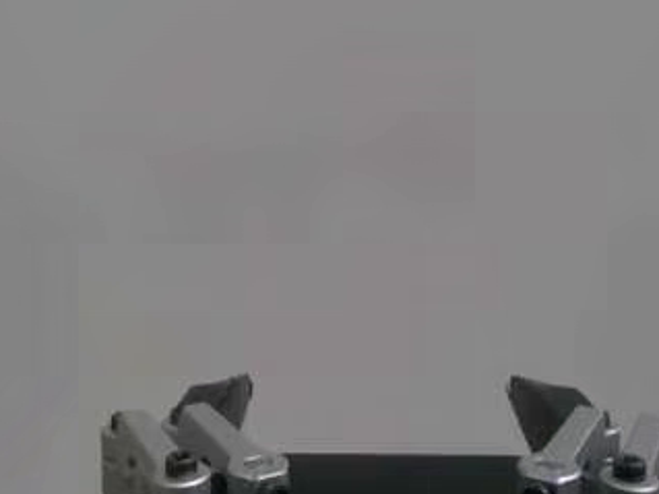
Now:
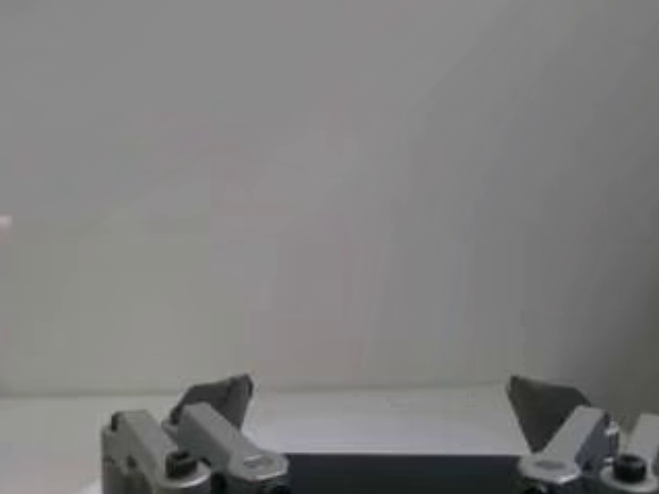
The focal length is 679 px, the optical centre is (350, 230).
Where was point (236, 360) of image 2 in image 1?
out of view
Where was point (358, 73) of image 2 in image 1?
[621, 407]
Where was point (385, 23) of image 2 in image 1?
out of view
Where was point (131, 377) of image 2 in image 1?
out of view
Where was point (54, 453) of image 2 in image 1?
out of view
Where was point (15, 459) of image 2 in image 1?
out of view
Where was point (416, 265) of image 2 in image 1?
out of view
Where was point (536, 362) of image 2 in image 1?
out of view
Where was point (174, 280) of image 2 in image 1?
out of view
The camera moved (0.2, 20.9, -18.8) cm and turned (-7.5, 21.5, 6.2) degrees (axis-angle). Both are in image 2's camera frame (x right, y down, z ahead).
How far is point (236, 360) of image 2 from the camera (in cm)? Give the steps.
Same point in image 1: out of view, so can't triangulate
Depth: about 70.6 cm
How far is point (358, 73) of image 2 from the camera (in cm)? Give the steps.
Same point in image 1: (621, 407)
Lens distortion: small
With the camera's turn undone = (621, 407) rotated by (7.5, -21.5, -6.2) degrees = (361, 290)
Disparity in y = 290 - 73 = 217 px
Pixels from centre = 290 - 230 = 60 px
Depth = (focal length * move down - pixels from centre * move ahead) / disparity = (679 * 20.9 - 60 * (-18.8)) / 217 = (14191.1 - (-1128)) / 217 = 15319.1 / 217 = 70.6 cm
